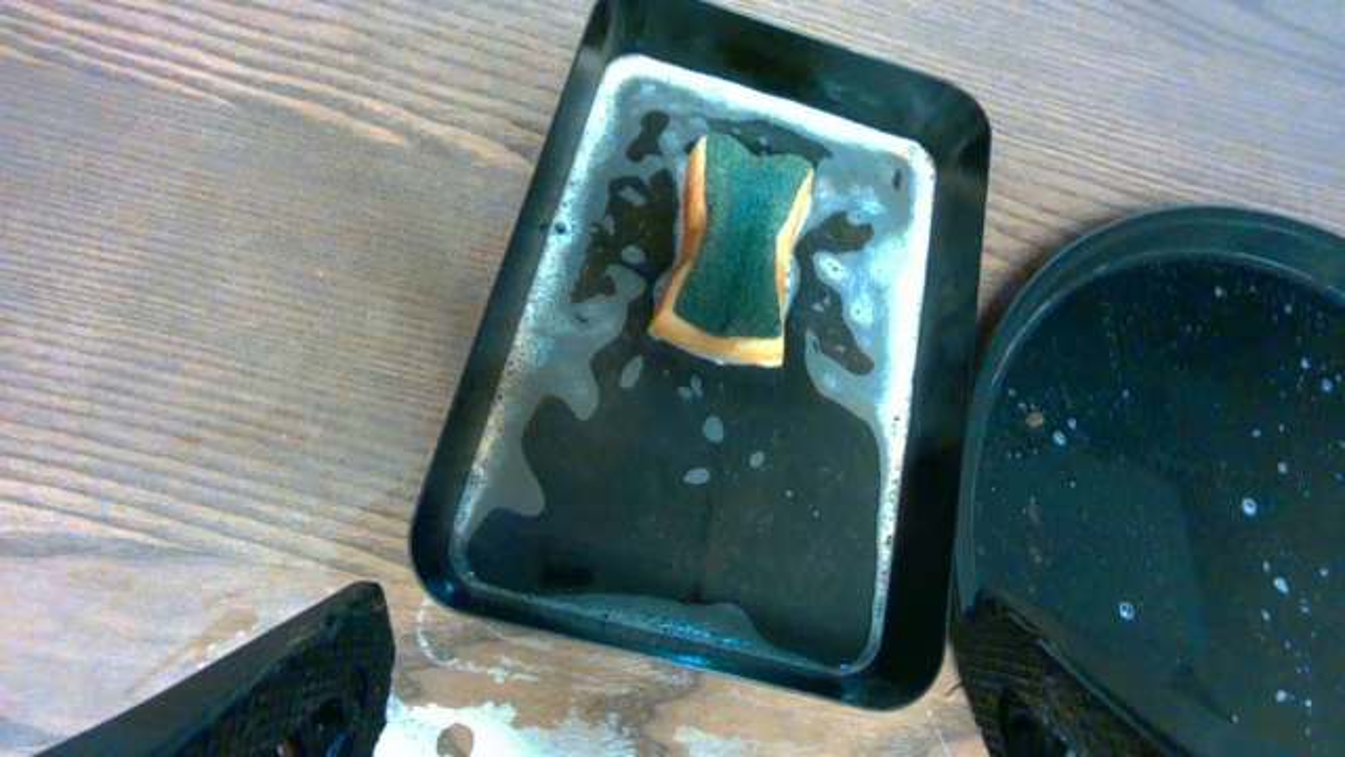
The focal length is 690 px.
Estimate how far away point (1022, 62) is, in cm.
38.2
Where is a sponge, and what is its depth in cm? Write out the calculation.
Pixel: (749, 192)
Edge pixels: (713, 358), (759, 159)
Size in the image = √((759 - 713)² + (358 - 159)²) = 204 px
Physical size ≈ 8.8 cm
Depth = focal length × physical size / size in the image = 690 × 8.8 / 204 = 29.8 cm
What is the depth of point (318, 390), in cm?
26.3
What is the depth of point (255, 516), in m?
0.246
